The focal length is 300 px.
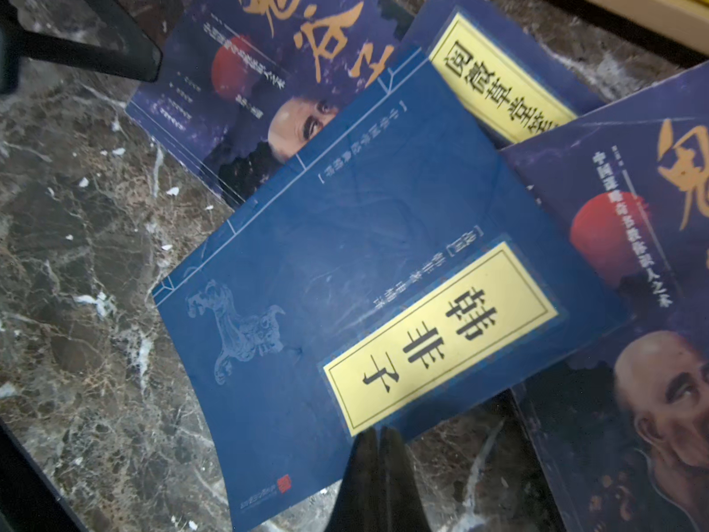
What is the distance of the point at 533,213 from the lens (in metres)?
0.108

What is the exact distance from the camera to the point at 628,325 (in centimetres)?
11.7

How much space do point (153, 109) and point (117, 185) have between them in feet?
0.178

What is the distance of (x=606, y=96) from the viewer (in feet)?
0.540

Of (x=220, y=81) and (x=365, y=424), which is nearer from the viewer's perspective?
(x=365, y=424)

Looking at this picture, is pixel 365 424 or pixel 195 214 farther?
pixel 195 214

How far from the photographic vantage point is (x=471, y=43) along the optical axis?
149 millimetres

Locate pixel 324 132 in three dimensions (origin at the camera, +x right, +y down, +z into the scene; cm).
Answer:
(-1.4, -5.8, 14.3)

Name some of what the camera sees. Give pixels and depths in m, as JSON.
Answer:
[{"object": "table", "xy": [68, 231], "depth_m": 0.214}, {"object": "yellow-labelled navy book", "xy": [344, 257], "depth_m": 0.136}]

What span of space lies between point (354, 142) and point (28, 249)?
23.7 cm

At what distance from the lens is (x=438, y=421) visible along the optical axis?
0.109 m

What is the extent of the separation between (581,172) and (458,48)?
83 millimetres

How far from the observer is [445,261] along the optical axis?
0.118 m

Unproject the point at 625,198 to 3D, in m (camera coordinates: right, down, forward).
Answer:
(0.118, -0.028, 0.123)

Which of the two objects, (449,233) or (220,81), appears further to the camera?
(220,81)

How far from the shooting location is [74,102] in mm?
238

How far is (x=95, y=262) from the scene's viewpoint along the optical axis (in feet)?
0.673
